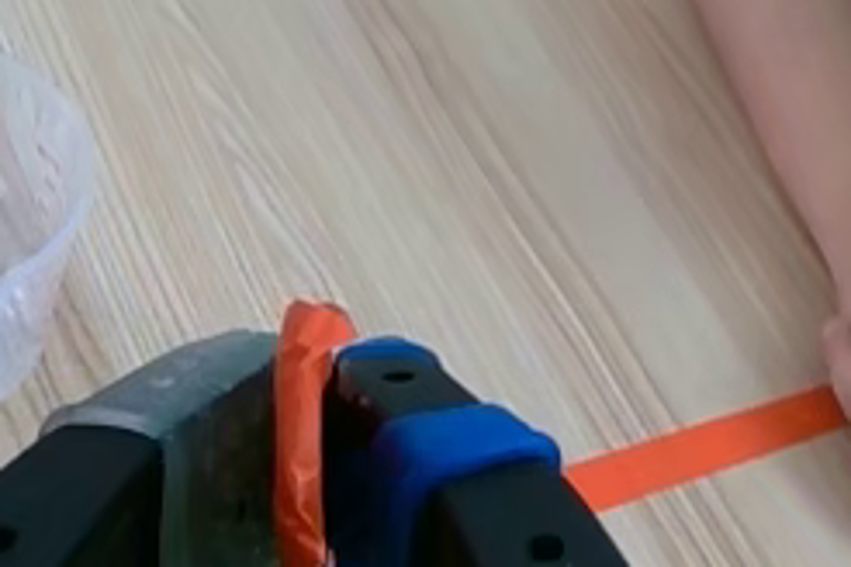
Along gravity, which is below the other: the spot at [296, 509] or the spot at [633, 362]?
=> the spot at [633, 362]
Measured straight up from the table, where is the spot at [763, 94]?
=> 2.0 centimeters
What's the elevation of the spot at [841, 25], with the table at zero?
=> 5.5 centimeters
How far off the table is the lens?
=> 38.0 centimeters
